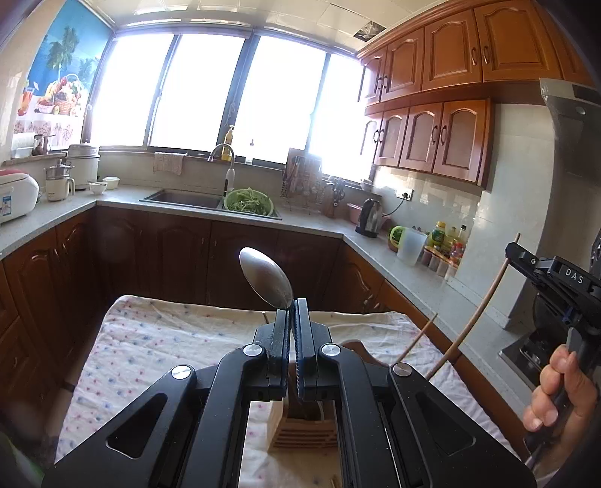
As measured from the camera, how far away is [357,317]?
22.77 inches

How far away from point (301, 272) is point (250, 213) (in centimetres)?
45.0

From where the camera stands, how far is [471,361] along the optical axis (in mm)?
417

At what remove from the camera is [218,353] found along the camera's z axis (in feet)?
1.289

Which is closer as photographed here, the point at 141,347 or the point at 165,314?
the point at 141,347

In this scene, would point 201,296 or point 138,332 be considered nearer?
point 138,332

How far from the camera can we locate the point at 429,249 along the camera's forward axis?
1037mm

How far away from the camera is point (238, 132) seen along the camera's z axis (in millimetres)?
1639

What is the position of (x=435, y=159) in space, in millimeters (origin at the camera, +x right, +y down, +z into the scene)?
(741, -440, 943)

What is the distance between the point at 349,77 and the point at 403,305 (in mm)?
1940

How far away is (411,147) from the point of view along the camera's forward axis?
1.136 m

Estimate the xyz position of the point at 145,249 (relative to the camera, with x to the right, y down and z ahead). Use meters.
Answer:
(-0.780, 0.019, 1.095)

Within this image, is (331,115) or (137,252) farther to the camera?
(331,115)

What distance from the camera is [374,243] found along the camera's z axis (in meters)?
1.248

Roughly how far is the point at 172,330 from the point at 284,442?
0.315 m

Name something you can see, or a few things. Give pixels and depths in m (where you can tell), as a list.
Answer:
- flowered cloth [150, 330]: 0.388 m
- holder [300, 435]: 0.205 m
- metal spoon [266, 277]: 0.121 m
- kettle [370, 217]: 1.352 m
- sink [180, 197]: 1.398 m
- rice cooker [15, 195]

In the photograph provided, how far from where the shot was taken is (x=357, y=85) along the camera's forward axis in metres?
1.524

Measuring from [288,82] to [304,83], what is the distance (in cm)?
13.8
